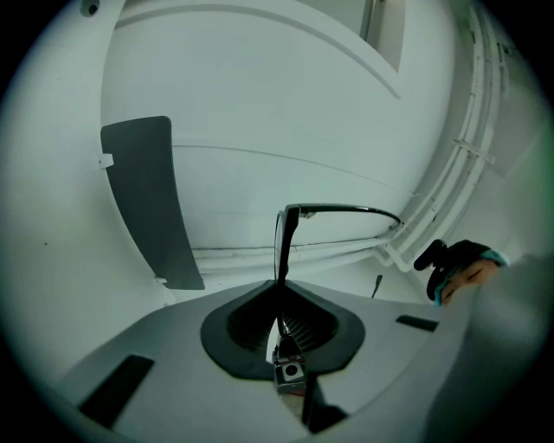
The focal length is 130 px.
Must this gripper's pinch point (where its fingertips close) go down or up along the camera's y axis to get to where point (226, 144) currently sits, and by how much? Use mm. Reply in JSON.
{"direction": "up", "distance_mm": 299}

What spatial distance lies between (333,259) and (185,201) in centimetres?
115.4

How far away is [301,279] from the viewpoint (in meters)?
1.008

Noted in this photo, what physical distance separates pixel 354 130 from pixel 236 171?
0.532m

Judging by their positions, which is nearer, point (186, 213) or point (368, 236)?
point (186, 213)

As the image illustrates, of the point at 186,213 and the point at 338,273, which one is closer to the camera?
the point at 186,213

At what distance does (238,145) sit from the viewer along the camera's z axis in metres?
0.398

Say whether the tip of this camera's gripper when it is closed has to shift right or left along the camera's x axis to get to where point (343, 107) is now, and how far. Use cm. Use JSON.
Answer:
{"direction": "right", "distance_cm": 24.4}

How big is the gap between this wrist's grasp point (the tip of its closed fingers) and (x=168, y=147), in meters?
0.386

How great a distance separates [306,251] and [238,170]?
63.4cm

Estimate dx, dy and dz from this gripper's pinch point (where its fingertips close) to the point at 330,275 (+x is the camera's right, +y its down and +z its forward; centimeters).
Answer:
(46.4, 47.7, 100.3)

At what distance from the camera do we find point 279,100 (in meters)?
0.340

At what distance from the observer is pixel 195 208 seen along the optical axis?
48.4cm

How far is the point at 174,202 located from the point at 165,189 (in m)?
0.047

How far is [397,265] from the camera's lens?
1088 millimetres

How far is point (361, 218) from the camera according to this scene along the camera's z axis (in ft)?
2.932

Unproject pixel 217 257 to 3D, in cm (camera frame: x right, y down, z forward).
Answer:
(-31.2, 19.7, 61.2)

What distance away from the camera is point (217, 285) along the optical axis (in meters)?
0.699

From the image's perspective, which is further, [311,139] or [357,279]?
[357,279]

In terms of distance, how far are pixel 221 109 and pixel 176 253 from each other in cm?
55.1

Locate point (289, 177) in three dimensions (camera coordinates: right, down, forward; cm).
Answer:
(4.2, -17.0, 53.0)

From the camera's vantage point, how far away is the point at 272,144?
0.429 m

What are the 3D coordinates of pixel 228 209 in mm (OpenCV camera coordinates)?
(-220, -38, 538)

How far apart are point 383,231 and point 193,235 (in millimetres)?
1704

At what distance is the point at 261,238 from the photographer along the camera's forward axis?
0.705 metres

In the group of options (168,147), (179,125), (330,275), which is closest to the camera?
(168,147)

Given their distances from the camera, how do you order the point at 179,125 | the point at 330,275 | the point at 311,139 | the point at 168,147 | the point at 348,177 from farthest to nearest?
1. the point at 330,275
2. the point at 348,177
3. the point at 311,139
4. the point at 179,125
5. the point at 168,147
